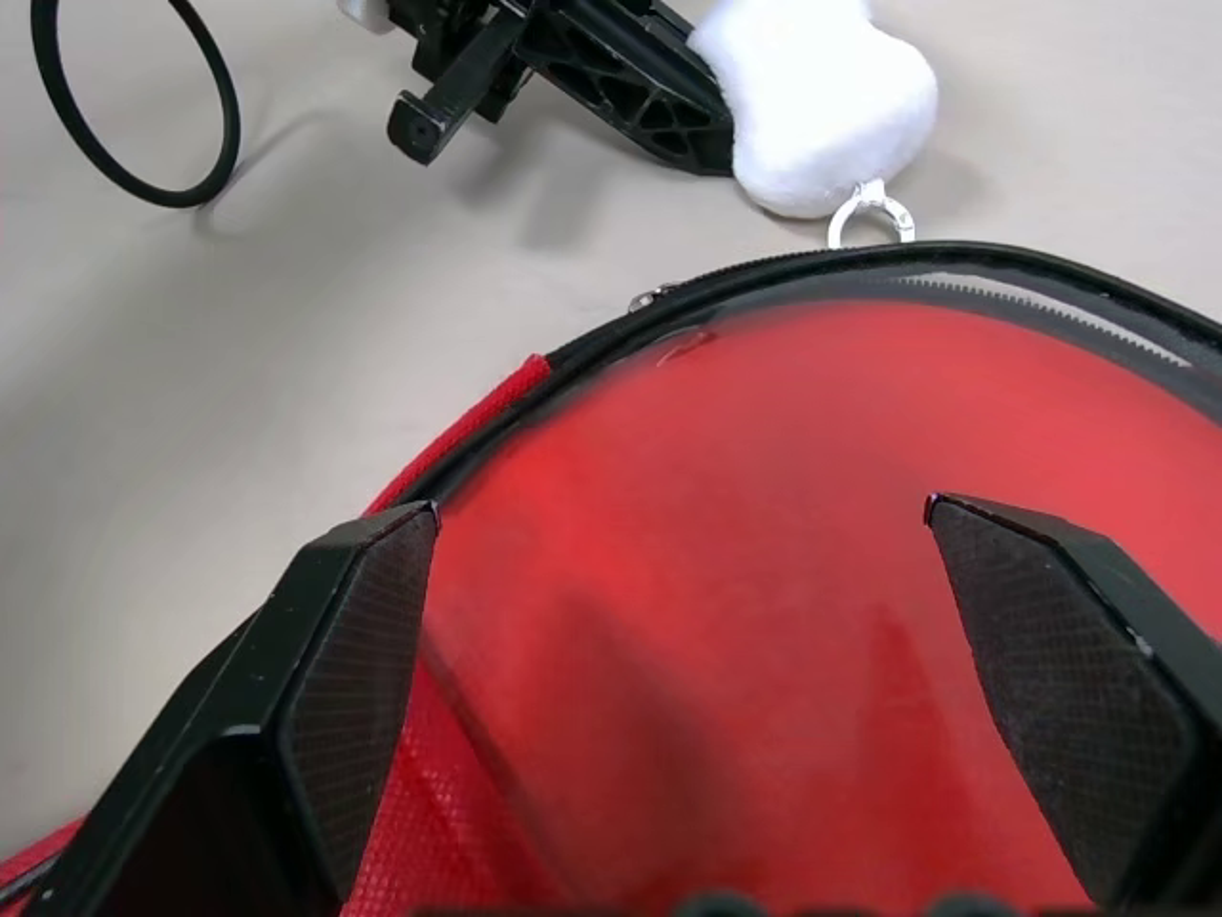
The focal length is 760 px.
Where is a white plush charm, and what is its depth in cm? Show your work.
Pixel: (829, 96)
Endpoints: (736, 120), (922, 56)
Span in pixels = √((922 − 736)² + (120 − 56)²) = 197 px
Physical span ≈ 4.7 cm
Distance from the camera = focal length × physical span / span in pixels = 760 × 4.7 / 197 = 18.1 cm
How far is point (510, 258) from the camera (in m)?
0.203
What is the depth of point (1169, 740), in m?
0.060
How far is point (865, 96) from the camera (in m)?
0.184
